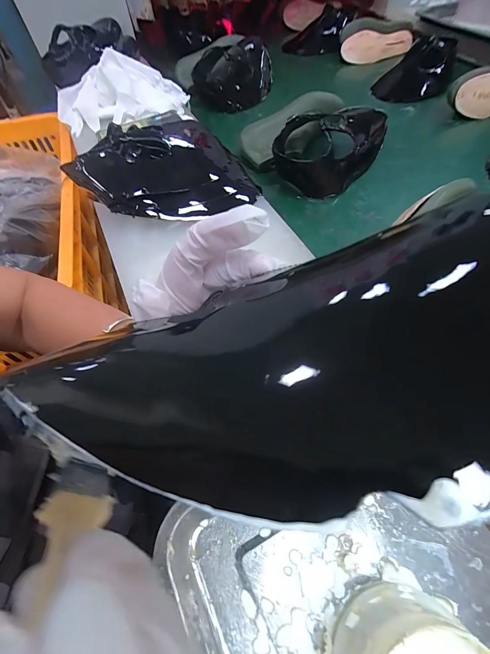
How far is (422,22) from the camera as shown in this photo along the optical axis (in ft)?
2.454

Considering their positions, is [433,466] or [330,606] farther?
[433,466]

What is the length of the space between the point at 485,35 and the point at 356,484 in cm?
92.8

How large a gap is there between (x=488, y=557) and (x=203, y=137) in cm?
60.9

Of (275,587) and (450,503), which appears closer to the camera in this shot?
(275,587)

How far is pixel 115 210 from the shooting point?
0.398 m

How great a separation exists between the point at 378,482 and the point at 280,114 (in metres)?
0.614

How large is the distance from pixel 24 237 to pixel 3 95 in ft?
7.219

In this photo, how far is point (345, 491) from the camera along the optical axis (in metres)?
0.233

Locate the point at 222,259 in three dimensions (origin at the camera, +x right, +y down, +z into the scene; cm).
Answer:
(-1.2, -3.6, 15.0)

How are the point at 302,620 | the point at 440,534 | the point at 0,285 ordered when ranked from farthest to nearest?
the point at 0,285 → the point at 440,534 → the point at 302,620

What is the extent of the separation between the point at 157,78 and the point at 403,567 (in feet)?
2.983

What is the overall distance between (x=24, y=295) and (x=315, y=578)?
13.90 inches

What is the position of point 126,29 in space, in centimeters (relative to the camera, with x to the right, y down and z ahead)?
(-34.8, -87.2, 83.1)

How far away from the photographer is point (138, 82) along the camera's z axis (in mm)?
614

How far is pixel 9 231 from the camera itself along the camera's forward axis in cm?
41.1

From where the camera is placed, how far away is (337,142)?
1.664 feet

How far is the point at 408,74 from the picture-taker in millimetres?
672

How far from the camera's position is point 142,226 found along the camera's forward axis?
413mm

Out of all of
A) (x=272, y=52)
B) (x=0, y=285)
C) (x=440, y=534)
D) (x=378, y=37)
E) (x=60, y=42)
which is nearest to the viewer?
(x=440, y=534)

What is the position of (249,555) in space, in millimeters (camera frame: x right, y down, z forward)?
(3, 174, 216)

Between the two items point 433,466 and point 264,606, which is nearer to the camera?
point 264,606

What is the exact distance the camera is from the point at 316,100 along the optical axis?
539mm
